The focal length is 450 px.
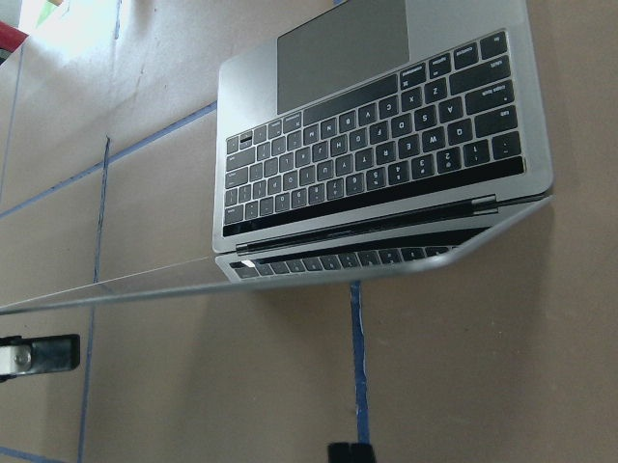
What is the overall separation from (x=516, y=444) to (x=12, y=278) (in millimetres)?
802

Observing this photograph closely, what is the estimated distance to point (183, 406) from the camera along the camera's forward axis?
44.0 centimetres

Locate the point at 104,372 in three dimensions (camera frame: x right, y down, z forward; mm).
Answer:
(-247, 172, 536)

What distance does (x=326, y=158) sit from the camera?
378 mm

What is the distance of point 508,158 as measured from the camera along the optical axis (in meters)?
0.285

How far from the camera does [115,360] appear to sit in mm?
527

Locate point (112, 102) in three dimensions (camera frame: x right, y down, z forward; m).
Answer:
(-0.290, -0.187, 0.655)

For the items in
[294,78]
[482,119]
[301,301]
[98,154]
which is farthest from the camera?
[98,154]

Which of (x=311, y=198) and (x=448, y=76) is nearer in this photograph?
(x=448, y=76)

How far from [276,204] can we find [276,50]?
16.1 centimetres

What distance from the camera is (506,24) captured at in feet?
0.995

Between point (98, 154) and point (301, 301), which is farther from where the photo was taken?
point (98, 154)

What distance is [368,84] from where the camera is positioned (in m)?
0.366

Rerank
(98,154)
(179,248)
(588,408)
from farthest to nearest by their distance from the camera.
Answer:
(98,154) > (179,248) > (588,408)

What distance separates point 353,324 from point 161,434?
0.253 m

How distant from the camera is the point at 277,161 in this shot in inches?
16.22

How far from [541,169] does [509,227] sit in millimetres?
40

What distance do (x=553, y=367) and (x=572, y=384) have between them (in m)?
0.012

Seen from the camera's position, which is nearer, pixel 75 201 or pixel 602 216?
pixel 602 216

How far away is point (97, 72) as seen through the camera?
0.708 m

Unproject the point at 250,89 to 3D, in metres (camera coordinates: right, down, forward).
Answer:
(-0.061, -0.144, 0.455)

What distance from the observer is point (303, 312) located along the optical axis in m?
0.373

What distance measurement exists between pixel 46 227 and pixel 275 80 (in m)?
0.496
